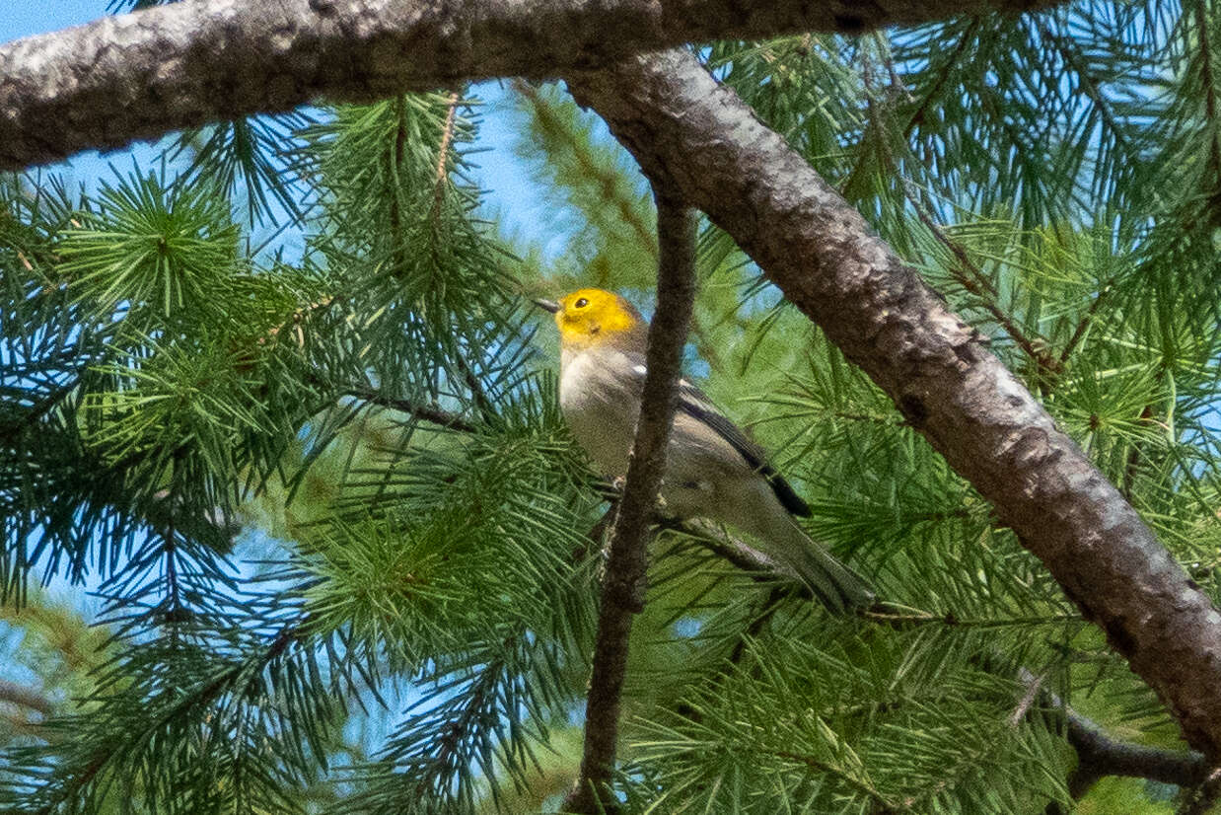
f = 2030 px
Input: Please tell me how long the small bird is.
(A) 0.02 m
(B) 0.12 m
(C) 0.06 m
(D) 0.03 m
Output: B
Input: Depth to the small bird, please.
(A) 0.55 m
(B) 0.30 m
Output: A
